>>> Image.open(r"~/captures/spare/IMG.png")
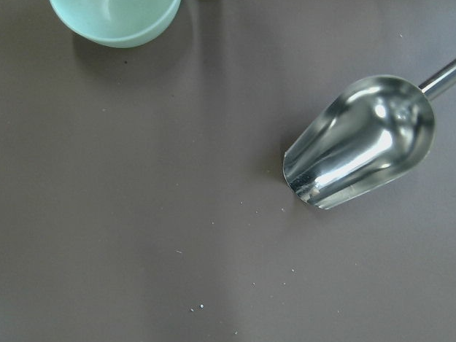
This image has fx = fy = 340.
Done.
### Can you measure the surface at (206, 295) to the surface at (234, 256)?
Approximately 50 mm

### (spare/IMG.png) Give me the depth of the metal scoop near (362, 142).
Approximately 328 mm

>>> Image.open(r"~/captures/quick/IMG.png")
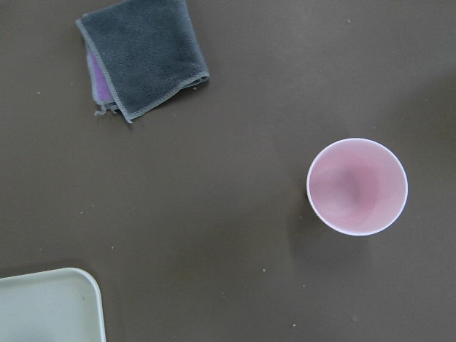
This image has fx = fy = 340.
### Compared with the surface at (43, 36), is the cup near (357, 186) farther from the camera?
No

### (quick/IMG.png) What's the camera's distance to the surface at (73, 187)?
Approximately 379 mm

